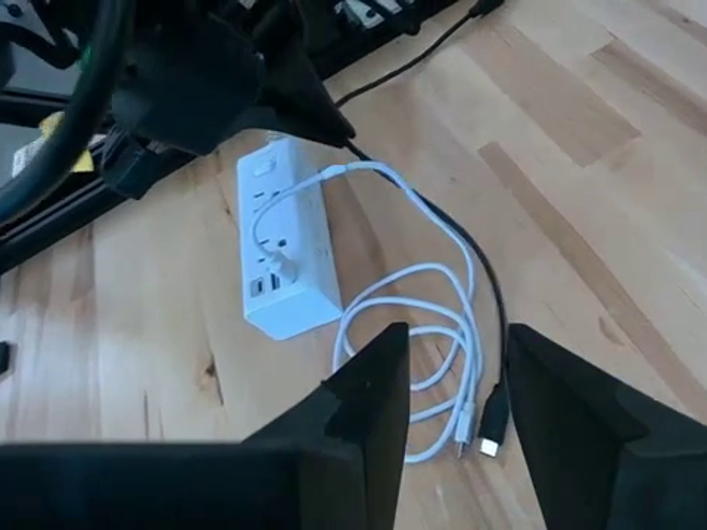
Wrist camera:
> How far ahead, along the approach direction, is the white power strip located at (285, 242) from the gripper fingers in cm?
The white power strip located at (285, 242) is 18.2 cm ahead.
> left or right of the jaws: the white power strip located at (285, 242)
Looks like left.
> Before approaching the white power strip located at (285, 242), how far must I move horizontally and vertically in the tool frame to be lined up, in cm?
The in-plane displacement from the gripper axis to the white power strip located at (285, 242) amounts to 9.1 cm left and 3.7 cm down.
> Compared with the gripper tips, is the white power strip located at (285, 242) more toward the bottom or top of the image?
The white power strip located at (285, 242) is nearer the top of the image than the gripper tips.
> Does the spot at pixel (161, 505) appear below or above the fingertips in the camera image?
The spot at pixel (161, 505) appears below the fingertips in the camera image.
